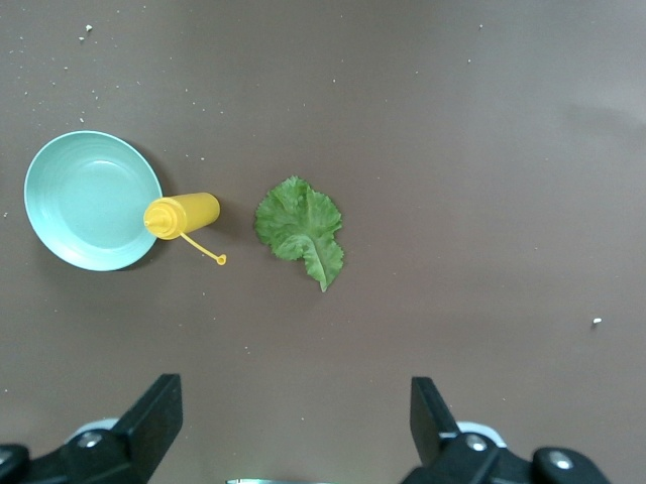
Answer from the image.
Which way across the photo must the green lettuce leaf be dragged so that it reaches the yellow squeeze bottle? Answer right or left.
Left.
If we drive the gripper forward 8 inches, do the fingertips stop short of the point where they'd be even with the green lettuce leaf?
Yes.
